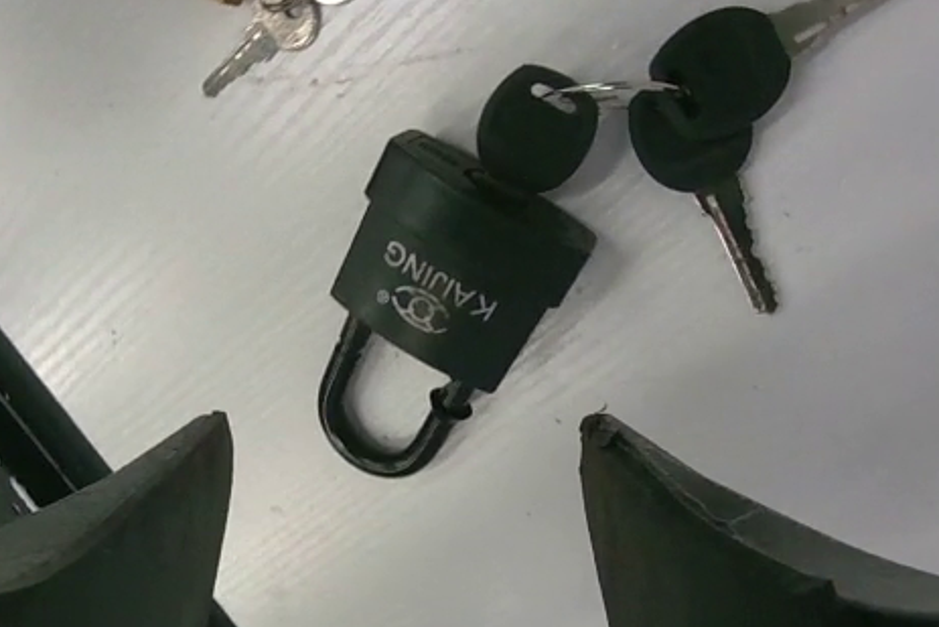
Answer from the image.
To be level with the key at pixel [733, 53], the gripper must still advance 7.7 centimeters.
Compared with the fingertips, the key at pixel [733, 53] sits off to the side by 7.2 centimeters to the right.
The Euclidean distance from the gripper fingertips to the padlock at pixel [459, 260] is 5.8 centimeters.
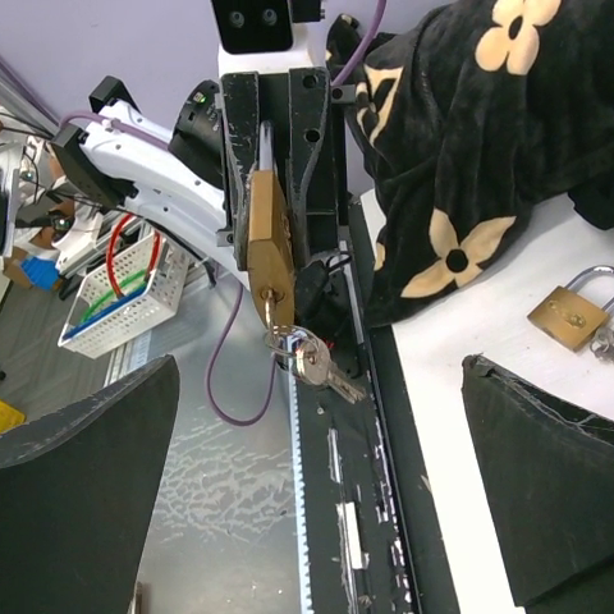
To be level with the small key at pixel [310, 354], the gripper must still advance 3.0 centimeters.
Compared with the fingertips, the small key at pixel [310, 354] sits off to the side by 0.4 centimeters to the left.
